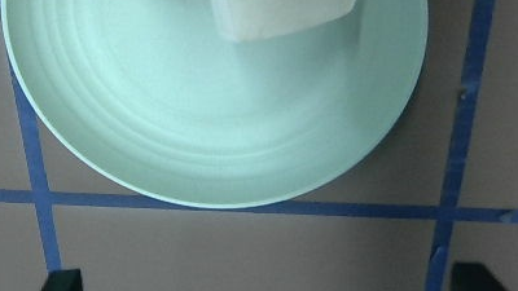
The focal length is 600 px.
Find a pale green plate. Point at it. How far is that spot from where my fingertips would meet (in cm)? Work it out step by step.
Where the fingertips would meet: at (262, 283), depth ≈ 16.0 cm
Pale green plate: at (193, 118), depth ≈ 32.6 cm
Ahead = object depth - fingertip depth = 32.6 - 16.0 = 16.6 cm
Right of the fingertips ≈ -2.5 cm
Down from the fingertips ≈ -3.0 cm
Straight-line distance = sqrt(ahead^2 + right^2 + down^2) = sqrt(16.6^2 + (-2.5)^2 + (-3.0)^2) = 17.1 cm
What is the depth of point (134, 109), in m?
0.324
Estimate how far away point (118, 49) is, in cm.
31.1
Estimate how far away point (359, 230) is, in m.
0.358
